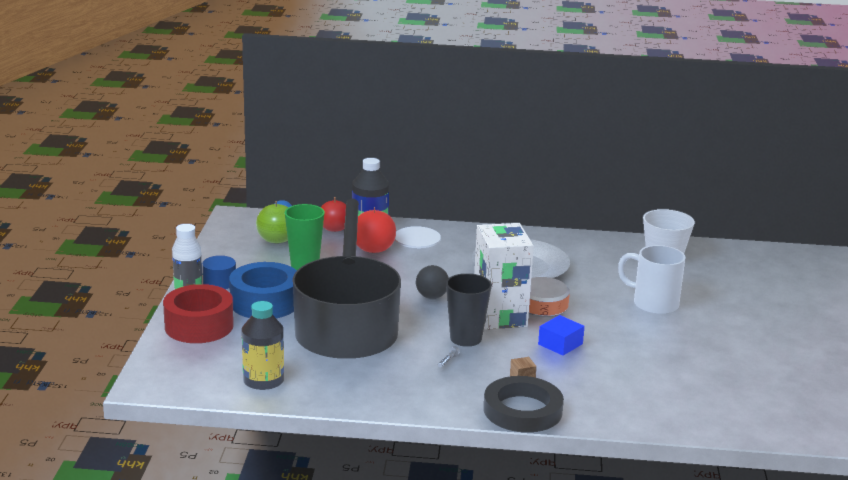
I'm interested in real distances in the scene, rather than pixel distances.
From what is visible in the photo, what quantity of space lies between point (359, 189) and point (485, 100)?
0.47m

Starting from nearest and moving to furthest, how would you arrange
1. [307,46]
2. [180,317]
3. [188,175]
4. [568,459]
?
1. [180,317]
2. [307,46]
3. [568,459]
4. [188,175]

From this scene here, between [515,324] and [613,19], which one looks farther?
[613,19]

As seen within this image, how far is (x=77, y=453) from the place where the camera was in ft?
9.56

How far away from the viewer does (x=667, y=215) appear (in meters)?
2.42

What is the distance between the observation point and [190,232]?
85.15 inches

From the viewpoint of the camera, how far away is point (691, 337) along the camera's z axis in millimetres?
2144

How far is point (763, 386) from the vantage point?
2014 mm

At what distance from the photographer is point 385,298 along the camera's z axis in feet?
6.66

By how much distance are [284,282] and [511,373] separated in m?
0.42

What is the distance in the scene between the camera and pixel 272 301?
7.024ft

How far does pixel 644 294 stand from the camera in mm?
2213

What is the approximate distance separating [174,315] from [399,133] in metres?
0.88

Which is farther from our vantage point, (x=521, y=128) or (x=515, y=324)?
(x=521, y=128)

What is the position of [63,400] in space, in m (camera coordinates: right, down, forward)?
(-0.843, 0.375, 3.104)

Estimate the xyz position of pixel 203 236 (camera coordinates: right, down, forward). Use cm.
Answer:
(-40.3, -0.6, 242.8)

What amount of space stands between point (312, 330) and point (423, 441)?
27.0 cm

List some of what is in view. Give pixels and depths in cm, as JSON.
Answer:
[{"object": "mug", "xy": [656, 278], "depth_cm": 218.9}, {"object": "ball", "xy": [431, 281], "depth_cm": 220.1}]
